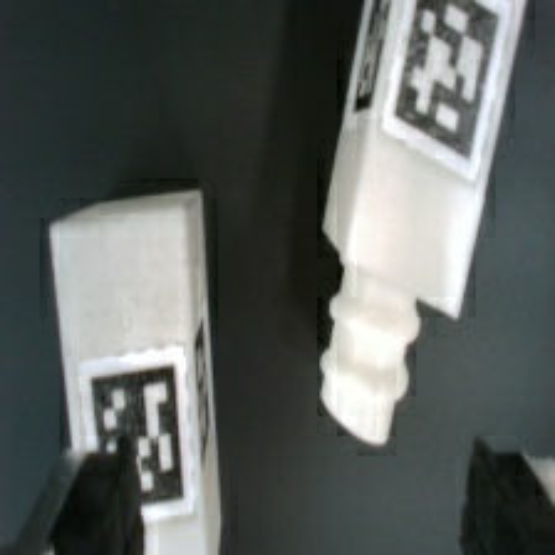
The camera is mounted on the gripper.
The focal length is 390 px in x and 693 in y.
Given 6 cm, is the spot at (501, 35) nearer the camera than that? No
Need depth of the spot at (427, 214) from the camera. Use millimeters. 95 mm or so.
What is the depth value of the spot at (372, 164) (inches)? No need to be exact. It's roughly 4 in from the lens.
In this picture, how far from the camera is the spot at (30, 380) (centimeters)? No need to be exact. Roughly 12 cm from the viewpoint.
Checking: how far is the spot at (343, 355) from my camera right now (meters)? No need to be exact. I'd estimate 0.11 m.
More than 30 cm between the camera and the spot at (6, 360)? No
